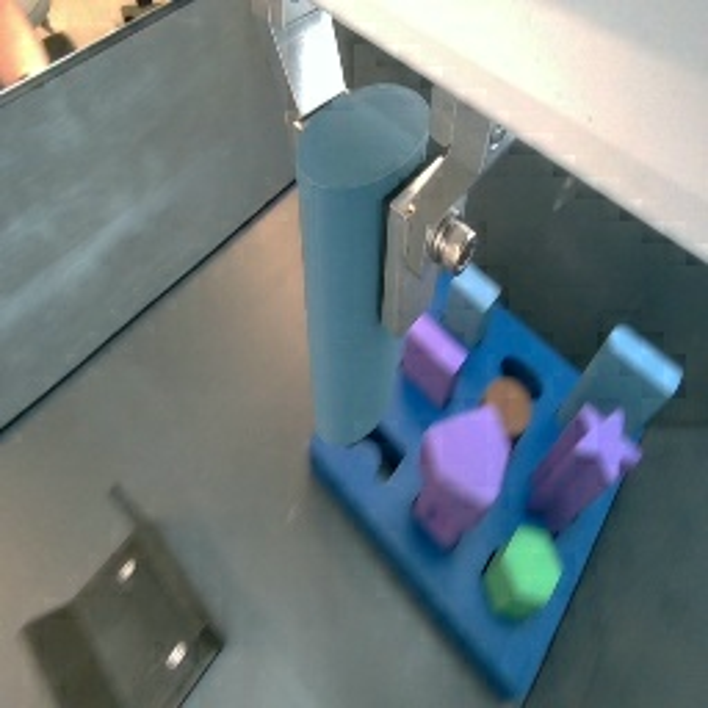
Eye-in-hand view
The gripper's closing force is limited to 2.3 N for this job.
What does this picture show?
A gripper holds a tall grey-blue oval peg over a blue board with several colored shaped blocks standing in it, on a grey metal surface.
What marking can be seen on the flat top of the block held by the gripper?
A faint straight line
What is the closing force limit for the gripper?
2.3 N
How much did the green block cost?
Can't tell from the photo
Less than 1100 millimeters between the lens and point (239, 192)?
yes
